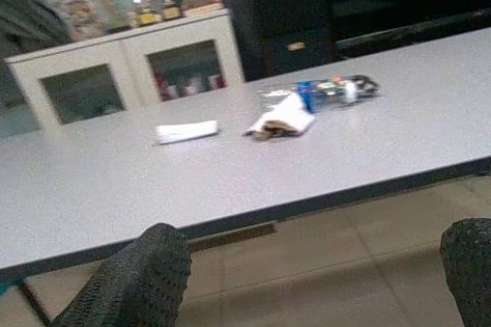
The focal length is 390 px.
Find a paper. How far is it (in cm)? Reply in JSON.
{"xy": [167, 134], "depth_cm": 62.0}
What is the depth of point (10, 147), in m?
0.822
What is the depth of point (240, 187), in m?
0.422
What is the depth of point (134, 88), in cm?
130.0
